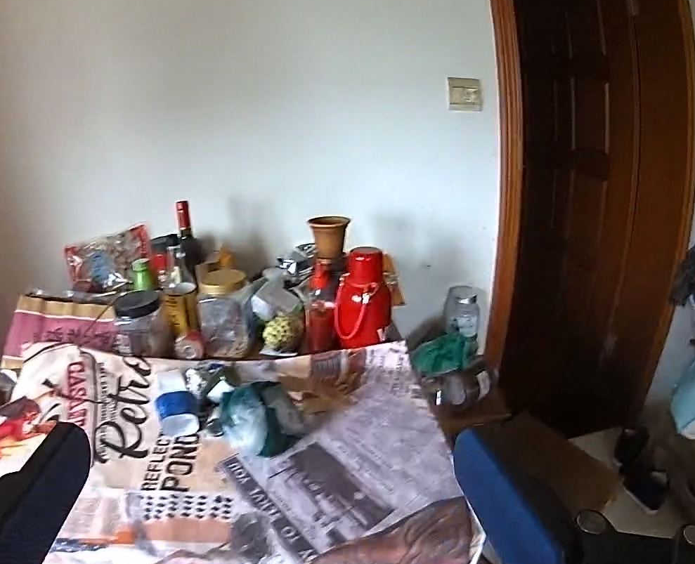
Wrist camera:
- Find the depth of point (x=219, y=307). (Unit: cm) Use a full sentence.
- From the lens, point (x=219, y=307) is about 76.9 cm away.
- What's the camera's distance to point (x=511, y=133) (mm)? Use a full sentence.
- The camera sees point (x=511, y=133) at a depth of 1011 mm.
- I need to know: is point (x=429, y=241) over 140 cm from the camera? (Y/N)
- N.
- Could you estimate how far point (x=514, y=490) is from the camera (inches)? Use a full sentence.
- In this image, the depth of point (x=514, y=490) is roughly 3.3 in.
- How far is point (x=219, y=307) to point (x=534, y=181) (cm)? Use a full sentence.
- The segment joining point (x=219, y=307) and point (x=534, y=181) has a length of 169.6 cm.
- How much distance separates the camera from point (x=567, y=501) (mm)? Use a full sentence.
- The camera sees point (x=567, y=501) at a depth of 749 mm.
